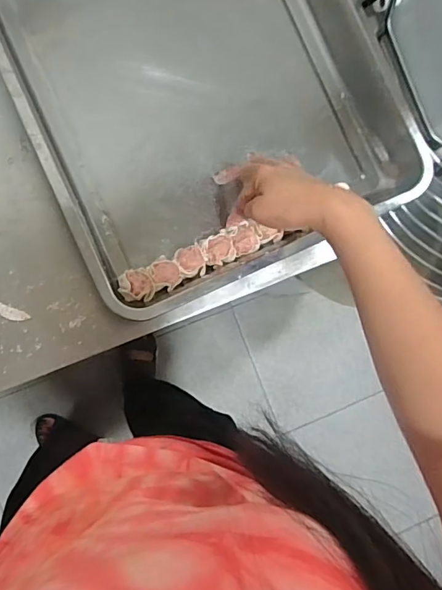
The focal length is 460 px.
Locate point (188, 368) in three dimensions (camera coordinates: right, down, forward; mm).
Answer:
(-105, 211, 1319)

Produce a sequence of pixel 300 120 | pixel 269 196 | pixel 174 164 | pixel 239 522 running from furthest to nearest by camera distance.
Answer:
pixel 300 120
pixel 174 164
pixel 269 196
pixel 239 522

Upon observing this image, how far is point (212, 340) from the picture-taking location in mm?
1346

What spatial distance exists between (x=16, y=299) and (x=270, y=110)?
1.218 ft

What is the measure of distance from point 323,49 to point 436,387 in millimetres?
418

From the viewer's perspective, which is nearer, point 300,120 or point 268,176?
point 268,176

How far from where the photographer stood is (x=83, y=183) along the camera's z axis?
0.499 meters

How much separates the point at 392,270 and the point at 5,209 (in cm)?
37.3

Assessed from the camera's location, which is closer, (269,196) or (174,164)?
(269,196)

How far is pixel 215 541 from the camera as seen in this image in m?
0.189

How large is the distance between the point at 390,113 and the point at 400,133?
25 millimetres

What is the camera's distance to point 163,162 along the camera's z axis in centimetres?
53.1

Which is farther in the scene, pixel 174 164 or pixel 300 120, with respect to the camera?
pixel 300 120

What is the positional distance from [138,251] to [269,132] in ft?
0.709

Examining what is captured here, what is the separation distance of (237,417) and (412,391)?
1.015 metres

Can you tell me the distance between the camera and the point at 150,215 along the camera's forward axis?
0.520 meters

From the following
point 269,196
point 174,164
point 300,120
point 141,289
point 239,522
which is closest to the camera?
point 239,522

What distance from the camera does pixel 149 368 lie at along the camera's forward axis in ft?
4.086

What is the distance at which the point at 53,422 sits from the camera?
1142 mm

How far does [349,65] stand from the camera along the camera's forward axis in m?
0.578

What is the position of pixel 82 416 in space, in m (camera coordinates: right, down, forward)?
(-0.383, 0.332, 1.201)

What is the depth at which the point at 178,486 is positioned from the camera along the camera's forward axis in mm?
305

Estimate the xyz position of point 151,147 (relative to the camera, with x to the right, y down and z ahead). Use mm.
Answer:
(-85, -167, 528)
